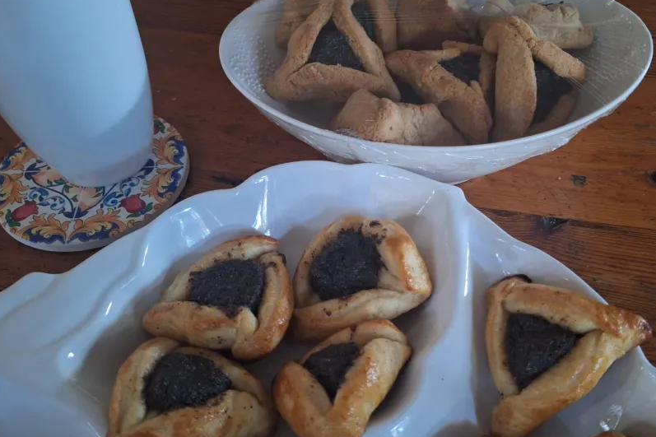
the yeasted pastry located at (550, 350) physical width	0.06 m
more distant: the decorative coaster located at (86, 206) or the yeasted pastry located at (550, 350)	the decorative coaster
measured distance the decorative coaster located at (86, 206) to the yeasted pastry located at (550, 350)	0.23 m
